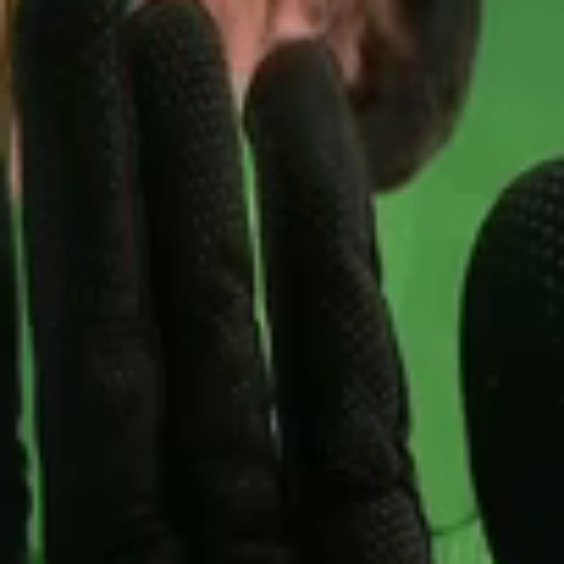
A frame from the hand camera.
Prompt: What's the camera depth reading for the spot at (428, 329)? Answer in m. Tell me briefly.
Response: Looks like 1.44m.

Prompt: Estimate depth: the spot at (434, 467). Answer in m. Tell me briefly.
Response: Roughly 1.45m from the viewpoint.

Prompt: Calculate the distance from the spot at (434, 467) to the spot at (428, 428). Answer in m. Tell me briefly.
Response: 0.05m

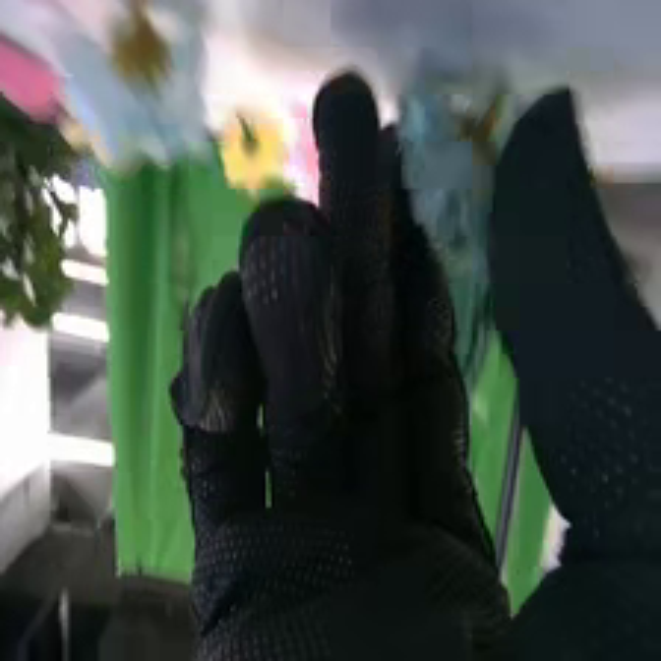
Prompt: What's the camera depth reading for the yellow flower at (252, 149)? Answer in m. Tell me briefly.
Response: Looks like 0.22m.

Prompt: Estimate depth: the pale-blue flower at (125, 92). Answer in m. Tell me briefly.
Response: Roughly 0.09m from the viewpoint.

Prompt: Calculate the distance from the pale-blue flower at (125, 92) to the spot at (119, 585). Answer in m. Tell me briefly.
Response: 2.84m

